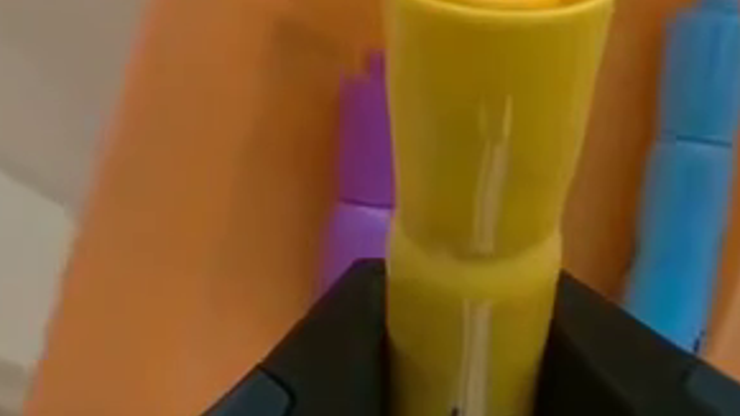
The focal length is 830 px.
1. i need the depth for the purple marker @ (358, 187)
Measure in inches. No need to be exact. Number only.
6
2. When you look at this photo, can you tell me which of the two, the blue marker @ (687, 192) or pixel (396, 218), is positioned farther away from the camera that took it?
blue marker @ (687, 192)
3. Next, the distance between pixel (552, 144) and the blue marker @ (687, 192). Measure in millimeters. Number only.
97
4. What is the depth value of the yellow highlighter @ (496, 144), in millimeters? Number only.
72
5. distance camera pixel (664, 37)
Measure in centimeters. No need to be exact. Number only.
17
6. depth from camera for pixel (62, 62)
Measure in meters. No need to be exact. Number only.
0.17
